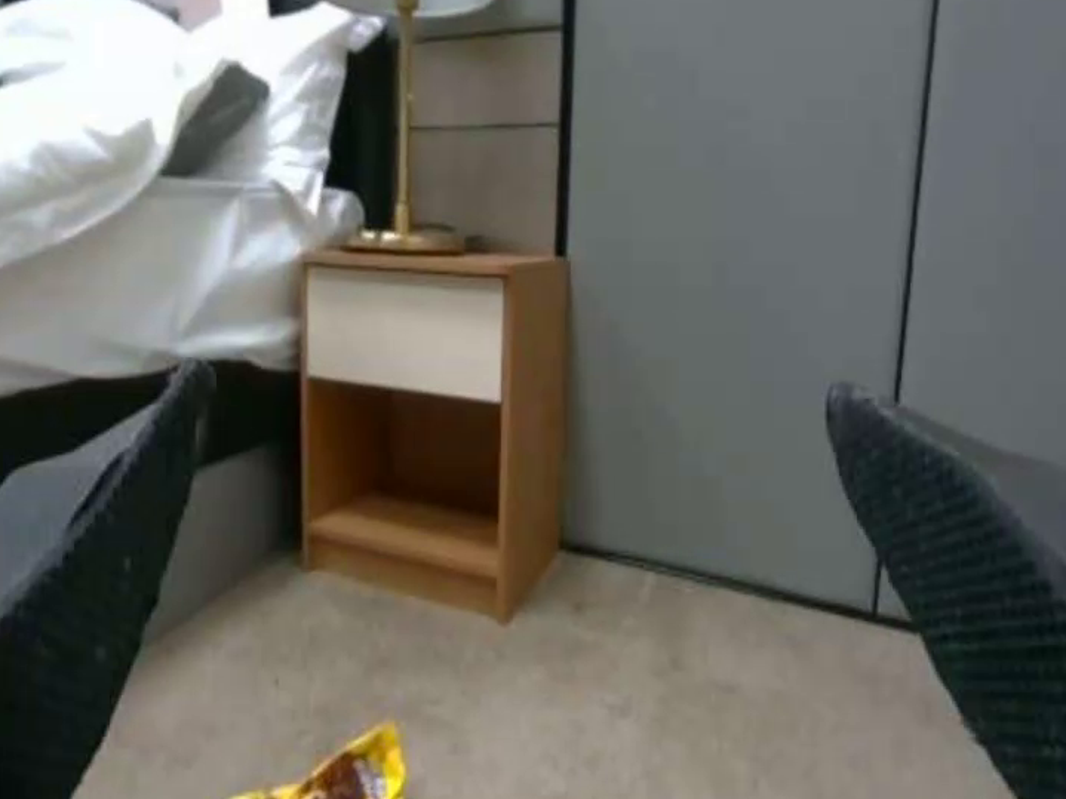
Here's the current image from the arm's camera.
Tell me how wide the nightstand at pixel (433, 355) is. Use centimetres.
46.0 cm
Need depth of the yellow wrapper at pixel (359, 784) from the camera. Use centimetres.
74.2 cm
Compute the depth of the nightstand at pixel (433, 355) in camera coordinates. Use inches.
43.6 in
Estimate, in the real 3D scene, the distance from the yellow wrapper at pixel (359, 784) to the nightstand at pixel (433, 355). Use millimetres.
514 mm
